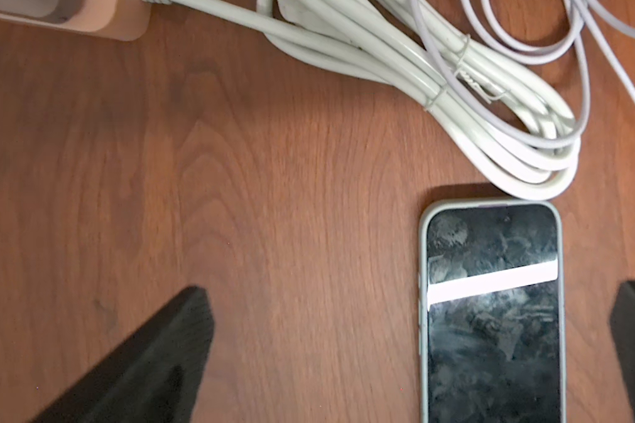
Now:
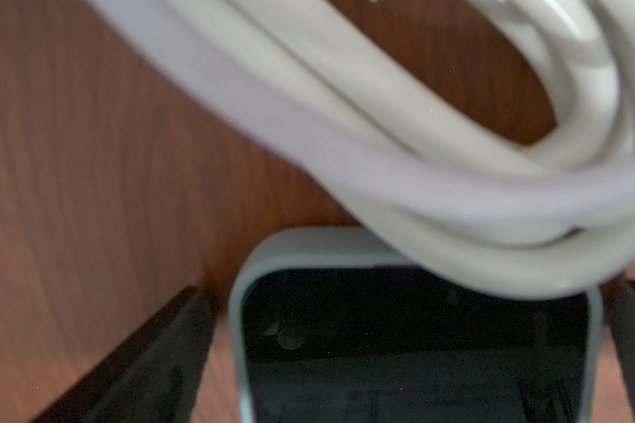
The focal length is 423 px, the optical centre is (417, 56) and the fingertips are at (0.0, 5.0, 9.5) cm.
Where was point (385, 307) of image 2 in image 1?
[482, 225]
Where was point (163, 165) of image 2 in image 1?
[388, 176]
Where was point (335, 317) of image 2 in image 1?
[463, 230]
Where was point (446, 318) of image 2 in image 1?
[504, 227]
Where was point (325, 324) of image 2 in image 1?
[459, 233]
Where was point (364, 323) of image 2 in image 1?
[474, 231]
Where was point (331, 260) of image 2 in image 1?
[462, 205]
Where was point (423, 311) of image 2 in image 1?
[495, 225]
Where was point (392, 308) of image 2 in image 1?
[485, 225]
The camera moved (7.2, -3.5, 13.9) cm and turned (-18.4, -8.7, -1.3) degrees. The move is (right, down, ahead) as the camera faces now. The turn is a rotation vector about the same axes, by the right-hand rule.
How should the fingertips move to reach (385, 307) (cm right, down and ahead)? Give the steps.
Same point in image 1: (482, 225)
Lens distortion: small
Corrected for the turn = (482, 225) rotated by (18.4, 8.7, 1.3) degrees = (541, 86)
Disparity in y = 86 − 307 = -221 px
Pixels from centre = 86 − 56 = 30 px
Depth = (focal length × move down − pixels from centre × move ahead) / disparity = (423 × (-3.5) − 30 × 13.9) / (-221) = (-1480.5 − 417) / (-221) = -1897.5 / (-221) = 8.6 cm
Right of the camera ≈ -0.6 cm
Down from the camera ≈ 4.8 cm
Offset = (right, down, depth) − fingertips = (-0.6, 4.8, 8.6) − (0.0, 5.0, 9.5) = (-0.6, -0.2, -0.9) cm
Would the fingertips close on that exact spot? yes
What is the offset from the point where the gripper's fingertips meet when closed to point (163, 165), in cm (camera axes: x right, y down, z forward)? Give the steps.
Same point in image 1: (388, 176)
Lens distortion: small
Corrected for the turn = (388, 176) rotated by (18.4, 8.7, 1.3) degrees = (452, 37)
Disparity in x = 452 − 163 = 289 px
Pixels from centre = 452 − 417 = 35 px
Depth = (focal length × move right − pixels from centre × move ahead) / disparity = (423 × 7.2 − 35 × 13.9) / 289 = (3045.6 − 486.5) / 289 = 2559.1 / 289 = 8.9 cm
Right of the camera ≈ -5.3 cm
Down from the camera ≈ 2.1 cm
Offset = (right, down, depth) − fingertips = (-5.3, 2.1, 8.9) − (0.0, 5.0, 9.5) = (-5.3, -2.9, -0.6) cm
Would the fingertips close on that exact spot? no
